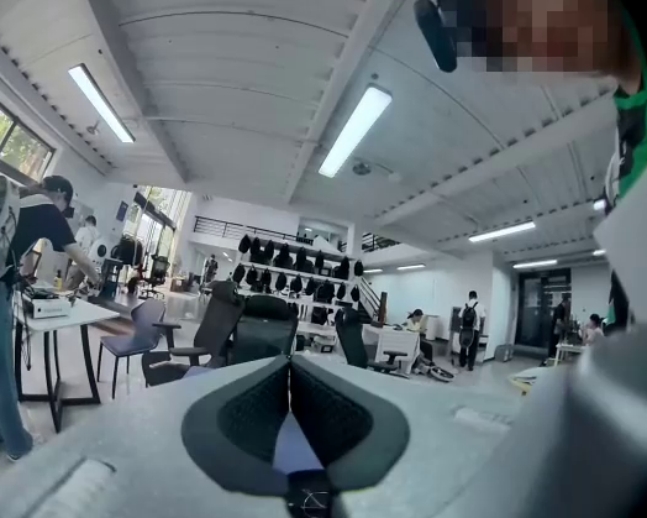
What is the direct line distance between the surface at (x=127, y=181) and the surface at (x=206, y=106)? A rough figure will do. The distance is about 2.6 m.
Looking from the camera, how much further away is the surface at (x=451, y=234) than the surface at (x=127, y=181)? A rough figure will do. 1.8 m, approximately.
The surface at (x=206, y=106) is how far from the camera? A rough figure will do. It's 1.4 m away.
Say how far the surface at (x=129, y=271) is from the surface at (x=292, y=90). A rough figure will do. About 5.5 m.
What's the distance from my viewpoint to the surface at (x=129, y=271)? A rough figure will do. The depth is 3.3 m.
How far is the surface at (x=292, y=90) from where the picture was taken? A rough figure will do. 1.4 m, roughly.
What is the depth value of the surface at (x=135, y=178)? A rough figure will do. It's roughly 2.3 m from the lens.
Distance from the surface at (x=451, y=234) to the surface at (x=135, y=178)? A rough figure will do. roughly 6.8 m
